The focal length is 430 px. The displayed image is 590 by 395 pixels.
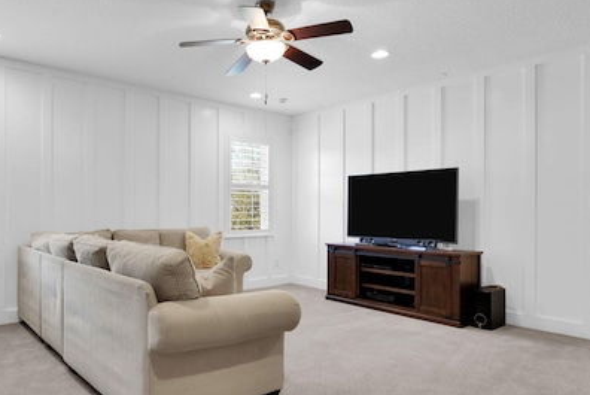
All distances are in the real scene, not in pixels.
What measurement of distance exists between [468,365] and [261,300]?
200cm

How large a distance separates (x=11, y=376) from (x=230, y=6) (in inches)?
125

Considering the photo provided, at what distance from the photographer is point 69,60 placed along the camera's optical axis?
14.1 feet

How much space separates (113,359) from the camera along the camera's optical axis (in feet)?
7.41

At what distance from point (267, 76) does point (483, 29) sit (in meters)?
2.20

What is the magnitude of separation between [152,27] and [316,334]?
10.4 ft

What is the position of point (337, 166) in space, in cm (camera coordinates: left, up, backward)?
(-58, 46, -662)

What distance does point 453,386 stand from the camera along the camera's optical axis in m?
3.05

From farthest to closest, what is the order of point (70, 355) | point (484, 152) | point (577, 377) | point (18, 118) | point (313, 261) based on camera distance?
point (313, 261) > point (484, 152) > point (18, 118) > point (577, 377) > point (70, 355)

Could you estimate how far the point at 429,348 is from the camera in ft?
12.8

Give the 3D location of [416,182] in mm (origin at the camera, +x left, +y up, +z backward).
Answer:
(-1389, 165, -5388)

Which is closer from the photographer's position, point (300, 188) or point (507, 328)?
point (507, 328)

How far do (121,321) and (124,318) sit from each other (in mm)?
48

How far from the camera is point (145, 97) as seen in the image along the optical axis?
537cm

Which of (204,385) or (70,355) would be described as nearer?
(204,385)

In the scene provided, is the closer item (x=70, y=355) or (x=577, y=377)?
(x=70, y=355)

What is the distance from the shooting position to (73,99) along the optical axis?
4685 millimetres

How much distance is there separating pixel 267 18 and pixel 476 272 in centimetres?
349

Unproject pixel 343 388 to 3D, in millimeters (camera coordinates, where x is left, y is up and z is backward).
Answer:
(-305, -1277, -2895)

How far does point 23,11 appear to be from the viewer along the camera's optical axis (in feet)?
10.5

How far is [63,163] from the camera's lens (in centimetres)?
456

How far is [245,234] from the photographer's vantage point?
6518 mm

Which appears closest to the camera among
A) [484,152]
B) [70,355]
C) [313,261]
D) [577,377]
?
[70,355]
